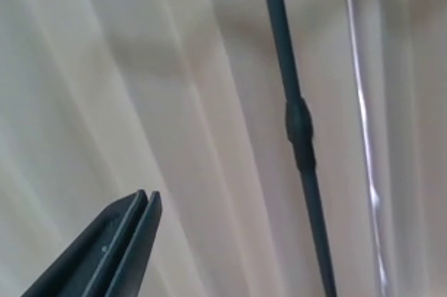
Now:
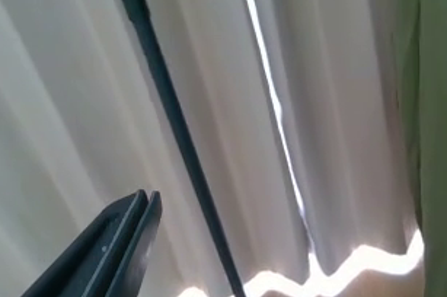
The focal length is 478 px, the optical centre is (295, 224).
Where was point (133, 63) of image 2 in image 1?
[248, 166]
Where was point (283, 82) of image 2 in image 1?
[382, 177]
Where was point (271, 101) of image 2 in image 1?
[370, 193]
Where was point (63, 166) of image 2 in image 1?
[170, 254]
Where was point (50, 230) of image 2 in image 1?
out of view
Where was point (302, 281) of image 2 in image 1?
out of view
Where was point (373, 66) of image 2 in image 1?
out of view
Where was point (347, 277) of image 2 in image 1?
out of view
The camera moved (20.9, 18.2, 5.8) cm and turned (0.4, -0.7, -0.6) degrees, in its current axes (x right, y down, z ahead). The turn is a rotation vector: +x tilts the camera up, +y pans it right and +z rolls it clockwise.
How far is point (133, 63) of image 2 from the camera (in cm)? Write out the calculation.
Same point in image 1: (248, 166)
Lens distortion: small
With the camera's turn undone = (248, 166) rotated by (-0.4, 0.7, 0.6) degrees = (255, 169)
Shift in x = 255 - 133 = 122 px
Pixels from centre = 255 - 295 = -40 px
Depth = (focal length · move right - pixels from centre · move ahead) / shift = (478 · 20.9 - (-40) · 5.8) / 122 = (9990.2 - (-232)) / 122 = 10222.2 / 122 = 83.8 cm
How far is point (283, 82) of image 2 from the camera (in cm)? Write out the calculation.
Same point in image 1: (382, 177)
Lens distortion: small
With the camera's turn undone = (382, 177) rotated by (-0.4, 0.7, 0.6) degrees = (388, 181)
Shift in x = 388 - 283 = 105 px
Pixels from centre = 388 - 295 = 93 px
Depth = (focal length · move right - pixels from centre · move ahead) / shift = (478 · 20.9 - 93 · 5.8) / 105 = (9990.2 - 539.4) / 105 = 9450.8 / 105 = 90.0 cm
